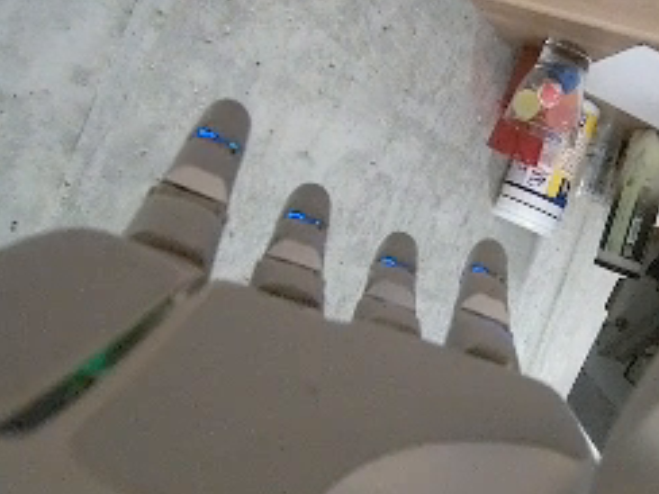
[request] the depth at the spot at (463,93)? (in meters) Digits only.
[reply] 0.748
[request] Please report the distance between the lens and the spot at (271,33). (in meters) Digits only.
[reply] 0.514
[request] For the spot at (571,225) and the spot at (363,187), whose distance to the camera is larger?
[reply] spot at (571,225)
